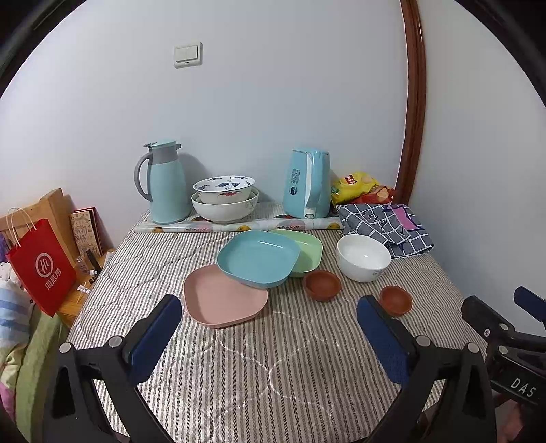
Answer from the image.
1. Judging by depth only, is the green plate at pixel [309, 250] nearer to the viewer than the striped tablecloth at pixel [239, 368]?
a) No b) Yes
a)
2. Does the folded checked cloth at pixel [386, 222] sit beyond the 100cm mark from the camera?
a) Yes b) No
b)
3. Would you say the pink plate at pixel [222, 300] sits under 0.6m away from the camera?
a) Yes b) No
a)
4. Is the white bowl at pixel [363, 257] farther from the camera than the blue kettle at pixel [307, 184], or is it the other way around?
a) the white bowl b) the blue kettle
b)
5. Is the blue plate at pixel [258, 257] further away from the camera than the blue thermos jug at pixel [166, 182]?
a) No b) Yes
a)
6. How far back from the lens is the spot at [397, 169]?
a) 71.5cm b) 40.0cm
a)
